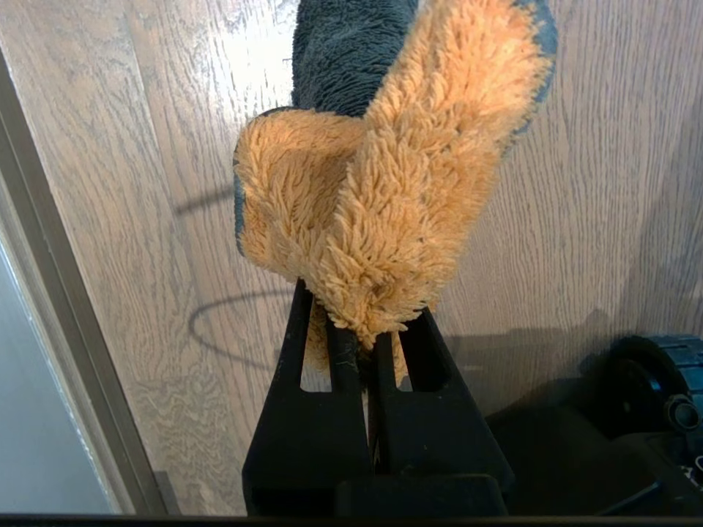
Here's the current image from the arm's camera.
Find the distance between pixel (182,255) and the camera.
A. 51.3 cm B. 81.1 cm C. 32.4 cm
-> A. 51.3 cm
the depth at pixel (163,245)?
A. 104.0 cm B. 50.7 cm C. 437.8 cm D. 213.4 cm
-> B. 50.7 cm
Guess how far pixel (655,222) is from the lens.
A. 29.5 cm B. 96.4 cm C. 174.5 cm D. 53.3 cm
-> D. 53.3 cm
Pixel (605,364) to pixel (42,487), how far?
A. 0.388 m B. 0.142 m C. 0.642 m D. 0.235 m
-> C. 0.642 m
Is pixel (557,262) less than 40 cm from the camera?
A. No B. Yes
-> A. No
